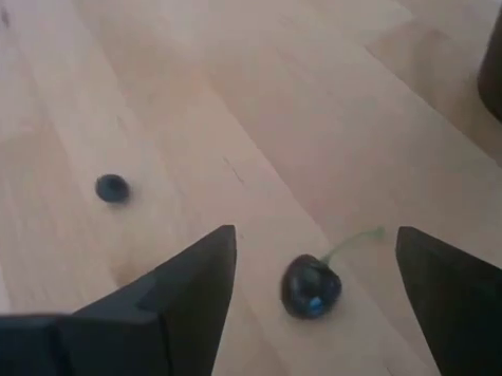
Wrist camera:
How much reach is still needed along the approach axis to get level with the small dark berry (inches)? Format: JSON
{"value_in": 3.3}
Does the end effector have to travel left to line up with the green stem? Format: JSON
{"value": false}
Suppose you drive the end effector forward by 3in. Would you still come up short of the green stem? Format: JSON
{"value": false}
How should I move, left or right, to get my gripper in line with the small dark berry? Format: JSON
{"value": "left"}
